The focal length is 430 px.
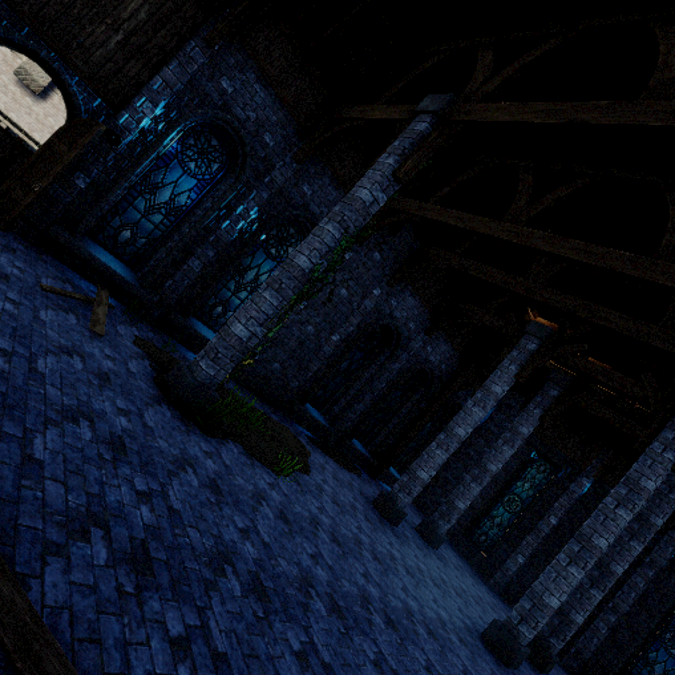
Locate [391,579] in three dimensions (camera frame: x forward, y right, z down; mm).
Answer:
(8146, 970, 4468)

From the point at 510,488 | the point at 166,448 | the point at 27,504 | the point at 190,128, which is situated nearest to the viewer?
the point at 27,504

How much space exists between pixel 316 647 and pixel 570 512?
16139 millimetres

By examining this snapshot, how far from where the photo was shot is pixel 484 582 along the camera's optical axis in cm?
1687

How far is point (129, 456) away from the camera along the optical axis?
14.9ft

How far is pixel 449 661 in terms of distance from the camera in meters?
7.03

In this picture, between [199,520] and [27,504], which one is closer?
[27,504]

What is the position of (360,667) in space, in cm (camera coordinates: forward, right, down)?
(475, 23, 354)

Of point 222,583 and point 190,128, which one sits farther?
point 190,128

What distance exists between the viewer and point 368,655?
5.10 m

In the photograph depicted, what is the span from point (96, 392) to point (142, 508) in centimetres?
186

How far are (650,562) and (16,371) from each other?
742 inches

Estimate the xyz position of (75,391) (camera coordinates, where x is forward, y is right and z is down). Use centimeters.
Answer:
(475, -302, 61)

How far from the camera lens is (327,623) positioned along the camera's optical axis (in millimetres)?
4957

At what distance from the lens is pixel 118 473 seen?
4.13m

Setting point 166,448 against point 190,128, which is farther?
point 190,128

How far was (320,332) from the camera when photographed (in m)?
13.0

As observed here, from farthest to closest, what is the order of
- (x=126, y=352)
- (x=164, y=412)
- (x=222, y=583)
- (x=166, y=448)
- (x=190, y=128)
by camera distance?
(x=190, y=128) > (x=126, y=352) > (x=164, y=412) > (x=166, y=448) > (x=222, y=583)

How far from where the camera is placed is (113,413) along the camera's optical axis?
5.02 meters

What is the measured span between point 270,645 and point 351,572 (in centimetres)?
328

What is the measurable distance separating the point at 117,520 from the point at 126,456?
3.39ft

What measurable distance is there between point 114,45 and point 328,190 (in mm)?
5546

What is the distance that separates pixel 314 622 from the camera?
4.75 m
